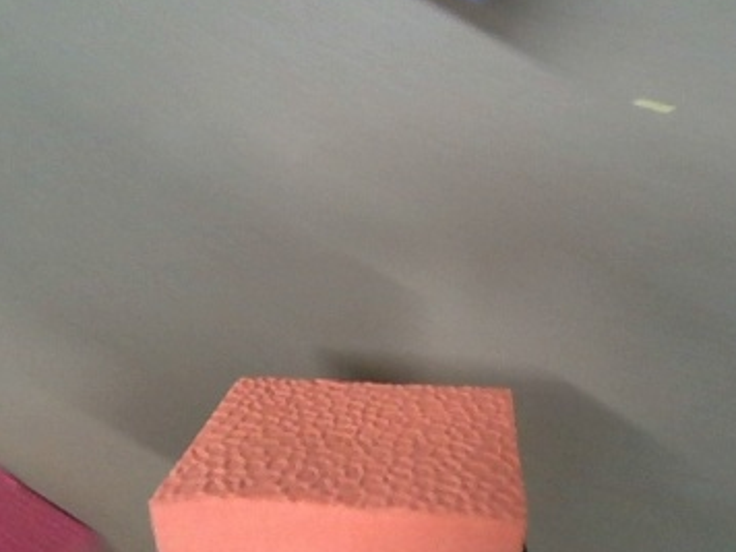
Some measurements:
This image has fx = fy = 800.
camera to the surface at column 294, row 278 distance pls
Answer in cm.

21.9 cm

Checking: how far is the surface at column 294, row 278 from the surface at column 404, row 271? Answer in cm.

3.0 cm

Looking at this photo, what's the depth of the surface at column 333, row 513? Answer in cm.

12.7 cm

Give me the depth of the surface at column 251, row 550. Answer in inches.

5.1 in

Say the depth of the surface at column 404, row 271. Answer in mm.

213 mm

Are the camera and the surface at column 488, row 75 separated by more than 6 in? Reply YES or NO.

YES

